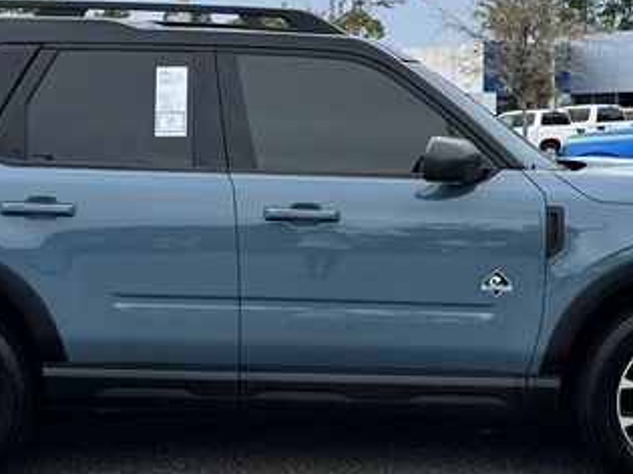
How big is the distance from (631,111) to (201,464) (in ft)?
102

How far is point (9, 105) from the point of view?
448 centimetres

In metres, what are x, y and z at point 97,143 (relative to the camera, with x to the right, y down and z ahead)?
(-0.87, -0.37, 4.45)

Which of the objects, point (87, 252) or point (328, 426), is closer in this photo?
point (87, 252)

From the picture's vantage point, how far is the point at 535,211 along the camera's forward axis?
432 cm

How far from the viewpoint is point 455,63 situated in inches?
2108

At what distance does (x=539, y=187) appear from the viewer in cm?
436

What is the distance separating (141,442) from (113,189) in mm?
1395

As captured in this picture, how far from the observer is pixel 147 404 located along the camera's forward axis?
4.44 meters

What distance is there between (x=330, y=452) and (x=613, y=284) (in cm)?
151

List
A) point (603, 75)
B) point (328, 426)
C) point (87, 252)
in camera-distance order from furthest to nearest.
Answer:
1. point (603, 75)
2. point (328, 426)
3. point (87, 252)

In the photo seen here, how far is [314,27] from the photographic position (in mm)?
4645

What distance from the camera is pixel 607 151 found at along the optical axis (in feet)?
43.2

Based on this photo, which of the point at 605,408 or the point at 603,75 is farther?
the point at 603,75

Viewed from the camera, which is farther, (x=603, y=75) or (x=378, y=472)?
(x=603, y=75)

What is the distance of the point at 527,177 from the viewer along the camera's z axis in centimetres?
440

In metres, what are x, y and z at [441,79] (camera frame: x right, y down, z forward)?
(0.51, -0.65, 4.65)

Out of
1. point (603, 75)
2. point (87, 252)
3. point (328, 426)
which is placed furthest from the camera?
point (603, 75)

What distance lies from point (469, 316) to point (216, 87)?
1350mm

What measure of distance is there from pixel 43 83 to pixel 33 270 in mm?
764

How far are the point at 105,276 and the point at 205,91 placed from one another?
837 millimetres

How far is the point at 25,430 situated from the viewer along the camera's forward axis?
14.6 ft

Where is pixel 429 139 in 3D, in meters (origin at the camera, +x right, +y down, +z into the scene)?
(0.44, -0.38, 4.43)
